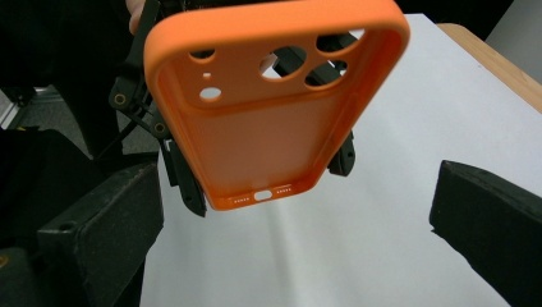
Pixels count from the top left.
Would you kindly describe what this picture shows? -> An orange phone case is held up by a black mechanism over a white surface, with dark gripper jaws at the left and right edges.
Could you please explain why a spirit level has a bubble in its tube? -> The bubble settles in the middle when the surface is level, so it shows whether something is tilted.
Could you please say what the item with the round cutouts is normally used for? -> Protecting a phone.
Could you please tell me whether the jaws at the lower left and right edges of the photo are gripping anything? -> No, those two dark jaws are apart with nothing gripped between them.
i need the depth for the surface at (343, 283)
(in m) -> 0.224 metres
